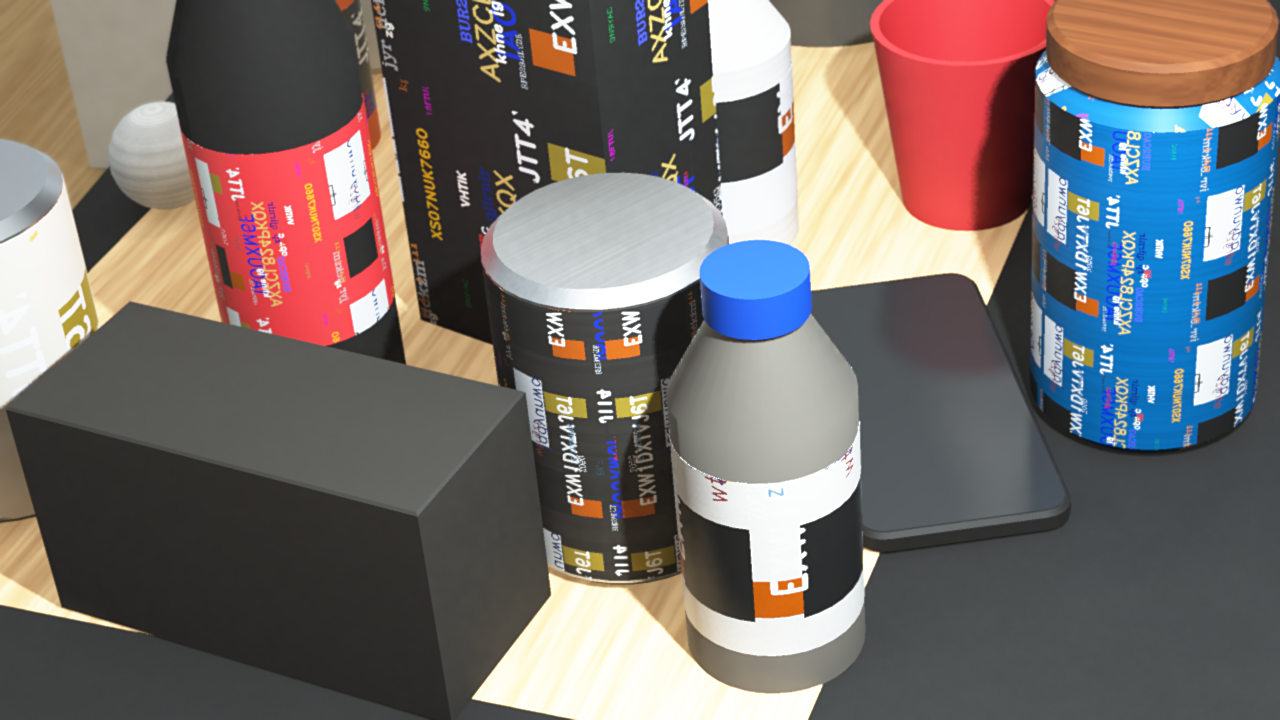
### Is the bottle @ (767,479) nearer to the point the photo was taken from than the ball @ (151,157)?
Yes

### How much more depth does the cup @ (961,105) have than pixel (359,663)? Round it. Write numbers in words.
Sixteen centimetres

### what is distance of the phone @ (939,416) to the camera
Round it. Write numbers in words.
Seventy-nine centimetres

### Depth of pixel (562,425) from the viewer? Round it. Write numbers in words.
Seventy centimetres

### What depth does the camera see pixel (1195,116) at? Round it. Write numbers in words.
Seventy centimetres

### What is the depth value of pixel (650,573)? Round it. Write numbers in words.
Seventy-three centimetres

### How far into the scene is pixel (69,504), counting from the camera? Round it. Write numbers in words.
Seventy-two centimetres

